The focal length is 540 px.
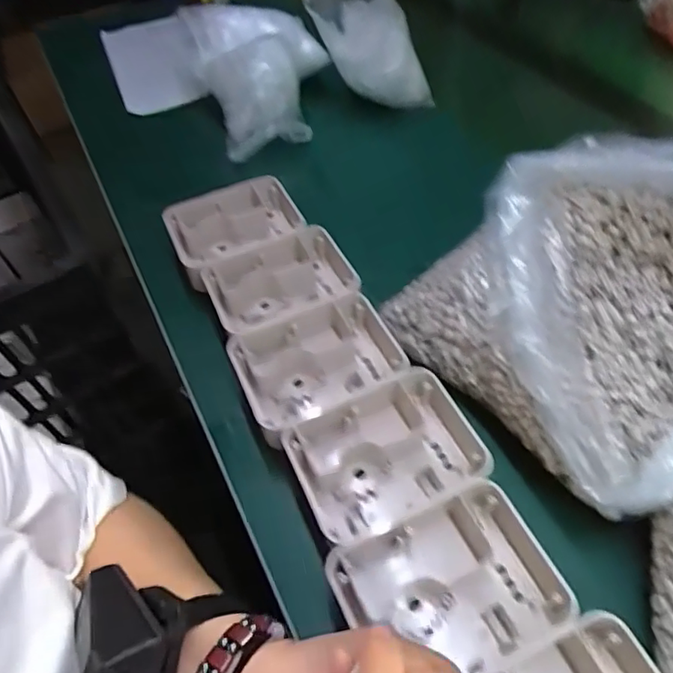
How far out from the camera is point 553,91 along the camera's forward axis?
798 millimetres

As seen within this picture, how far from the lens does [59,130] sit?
3.583 ft

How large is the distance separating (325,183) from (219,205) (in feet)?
1.12

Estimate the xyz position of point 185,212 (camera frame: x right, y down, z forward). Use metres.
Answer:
(-0.154, -0.126, 0.553)

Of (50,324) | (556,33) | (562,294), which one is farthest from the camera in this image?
(556,33)

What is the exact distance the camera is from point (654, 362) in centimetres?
38.2

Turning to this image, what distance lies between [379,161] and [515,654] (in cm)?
69.6

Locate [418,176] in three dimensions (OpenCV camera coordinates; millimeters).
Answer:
(131, -256, 870)

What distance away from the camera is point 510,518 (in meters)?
0.38

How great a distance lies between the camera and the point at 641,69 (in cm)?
78.0

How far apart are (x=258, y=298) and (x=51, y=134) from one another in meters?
0.85

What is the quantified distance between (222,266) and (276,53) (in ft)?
1.04

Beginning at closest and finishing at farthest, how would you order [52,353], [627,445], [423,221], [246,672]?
[246,672] → [627,445] → [52,353] → [423,221]

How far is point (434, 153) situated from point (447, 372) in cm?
50.7

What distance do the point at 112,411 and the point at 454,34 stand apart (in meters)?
0.80

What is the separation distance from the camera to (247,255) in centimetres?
51.6

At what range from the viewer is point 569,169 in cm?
40.0

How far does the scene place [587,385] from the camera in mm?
365

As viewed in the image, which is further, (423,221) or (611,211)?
(423,221)

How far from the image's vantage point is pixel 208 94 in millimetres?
713

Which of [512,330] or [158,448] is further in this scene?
[158,448]

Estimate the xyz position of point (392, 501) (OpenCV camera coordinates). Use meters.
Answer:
(0.042, 0.122, 0.404)

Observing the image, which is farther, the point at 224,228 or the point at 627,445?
the point at 224,228
